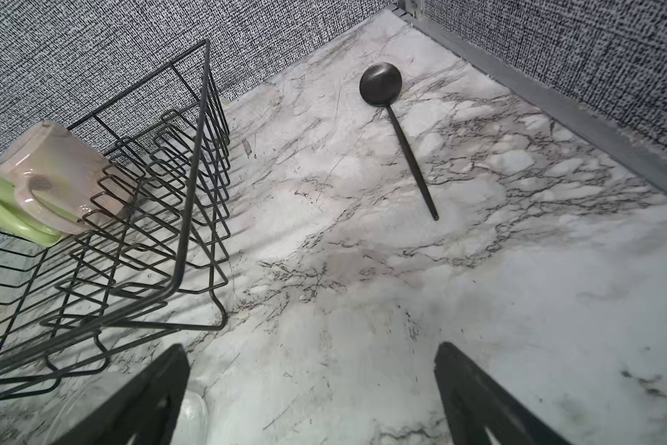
From the end effector fingertips to the mug seen at (51, 166) it is three hundred eighty-three millimetres.
